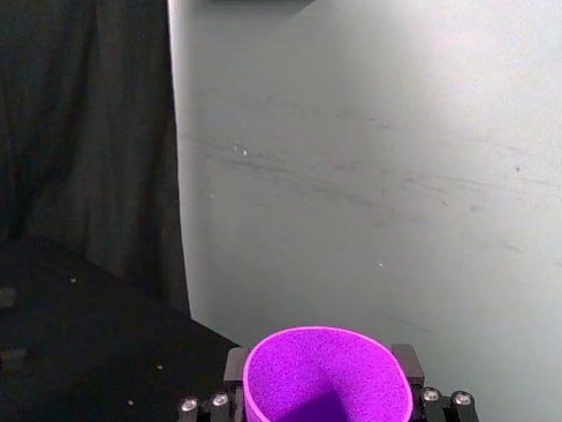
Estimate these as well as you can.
The distance separating the dark curtain at pixel x=36, y=92 and pixel x=187, y=91 is roughly 29.3 centimetres.
The dark curtain at pixel x=36, y=92 sits 82.7 centimetres from the camera.
A string stretched from pixel x=213, y=176 to pixel x=188, y=22 would measure 32.9 centimetres.
